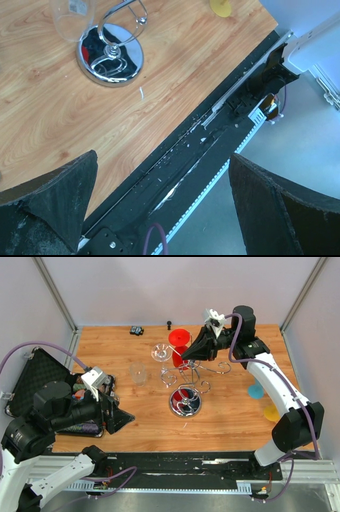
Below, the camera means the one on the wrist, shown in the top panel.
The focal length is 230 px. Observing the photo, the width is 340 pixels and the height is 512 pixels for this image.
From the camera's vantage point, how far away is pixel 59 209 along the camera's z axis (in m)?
0.093

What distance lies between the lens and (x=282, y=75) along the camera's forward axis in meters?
0.523

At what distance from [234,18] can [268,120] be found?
12.73 inches

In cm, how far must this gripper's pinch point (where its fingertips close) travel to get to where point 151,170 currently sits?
34.9

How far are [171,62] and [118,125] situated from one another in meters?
0.214

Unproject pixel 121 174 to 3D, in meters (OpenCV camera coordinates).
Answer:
(-0.098, 0.095, 0.461)

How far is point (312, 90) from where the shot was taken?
2.480ft

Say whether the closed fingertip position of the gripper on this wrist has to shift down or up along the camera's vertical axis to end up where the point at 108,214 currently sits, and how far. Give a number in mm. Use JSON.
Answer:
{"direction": "down", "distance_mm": 148}

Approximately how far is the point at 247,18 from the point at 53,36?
56.2cm

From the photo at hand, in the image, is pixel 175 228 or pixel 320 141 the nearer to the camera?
pixel 175 228

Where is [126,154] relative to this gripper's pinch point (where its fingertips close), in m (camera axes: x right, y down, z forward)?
(-0.086, 0.038, 0.325)

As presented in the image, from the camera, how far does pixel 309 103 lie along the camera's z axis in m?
0.735

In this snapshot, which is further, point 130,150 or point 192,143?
point 192,143

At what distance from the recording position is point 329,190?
0.677 meters

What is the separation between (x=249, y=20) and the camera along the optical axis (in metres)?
0.718

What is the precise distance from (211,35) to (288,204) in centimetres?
63.5

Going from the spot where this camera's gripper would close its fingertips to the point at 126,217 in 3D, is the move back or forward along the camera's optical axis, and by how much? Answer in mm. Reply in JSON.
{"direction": "forward", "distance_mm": 295}

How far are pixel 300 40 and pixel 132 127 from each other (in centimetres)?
39.6

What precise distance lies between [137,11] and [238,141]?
41.4 cm

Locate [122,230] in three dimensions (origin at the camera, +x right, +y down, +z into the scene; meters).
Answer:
(-0.091, 0.198, 0.436)

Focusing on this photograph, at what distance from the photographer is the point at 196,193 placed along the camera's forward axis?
0.511 m

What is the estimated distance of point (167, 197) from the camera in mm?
482

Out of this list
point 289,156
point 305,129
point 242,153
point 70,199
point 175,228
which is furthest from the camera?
point 305,129

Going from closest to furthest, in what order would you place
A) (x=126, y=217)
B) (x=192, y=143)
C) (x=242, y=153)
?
(x=126, y=217) → (x=192, y=143) → (x=242, y=153)

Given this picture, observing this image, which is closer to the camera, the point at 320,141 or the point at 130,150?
the point at 130,150

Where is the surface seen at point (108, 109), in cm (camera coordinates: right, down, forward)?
(-13.0, -3.7, 48.2)

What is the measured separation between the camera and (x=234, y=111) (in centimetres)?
60.4
